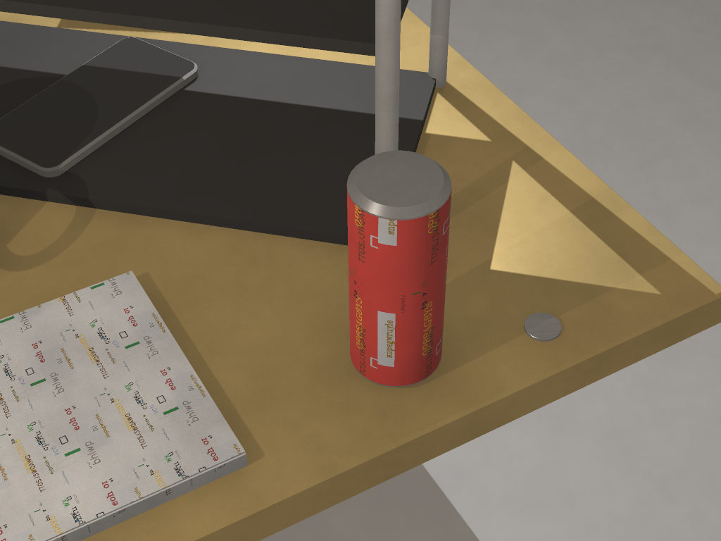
[request] What's the distance to the can located at 397,265 from the camera position? No need to be exact.
[reply] approximately 60 centimetres
[request] Please verify whether the lens is less than 50 centimetres from the coin located at 542,327.
[reply] no
[request] Depth estimate for the phone located at 91,106, please. No need to be exact.
[reply] approximately 84 centimetres
[request] What is the distance between the camera and pixel 251,129? No need to be exact.
[reply] approximately 83 centimetres
